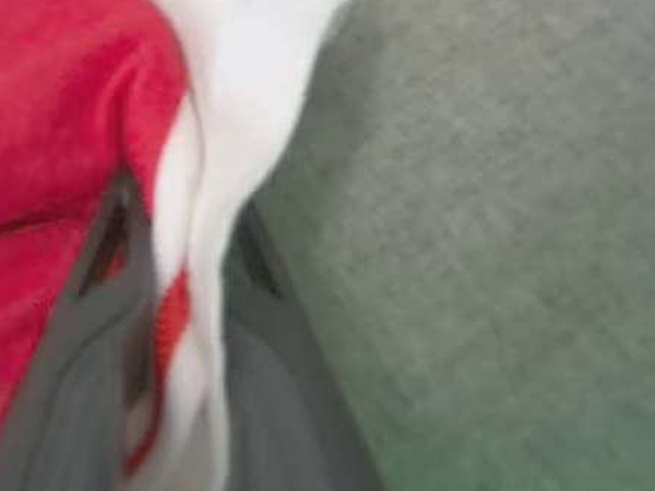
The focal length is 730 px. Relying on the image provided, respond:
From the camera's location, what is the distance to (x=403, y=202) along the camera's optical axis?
0.347 ft

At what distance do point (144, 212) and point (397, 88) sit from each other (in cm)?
4.2

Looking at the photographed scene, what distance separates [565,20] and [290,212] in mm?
48

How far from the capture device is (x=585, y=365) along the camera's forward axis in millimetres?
99

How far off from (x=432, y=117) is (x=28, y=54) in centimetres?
6.2

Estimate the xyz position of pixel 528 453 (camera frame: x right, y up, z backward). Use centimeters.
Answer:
(2.3, -2.5, -9.8)

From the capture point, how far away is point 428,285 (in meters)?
0.10

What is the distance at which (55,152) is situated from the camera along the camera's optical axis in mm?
101

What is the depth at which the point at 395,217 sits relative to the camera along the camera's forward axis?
0.345 ft

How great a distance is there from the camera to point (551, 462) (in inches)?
3.83

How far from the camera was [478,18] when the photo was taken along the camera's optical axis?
0.365ft

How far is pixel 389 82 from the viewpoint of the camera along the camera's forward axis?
0.360 ft

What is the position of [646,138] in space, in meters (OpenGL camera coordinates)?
(0.042, 0.015, -0.105)

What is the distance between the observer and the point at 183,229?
0.09 meters

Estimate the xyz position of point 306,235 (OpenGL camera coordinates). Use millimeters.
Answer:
(-3, 2, -106)
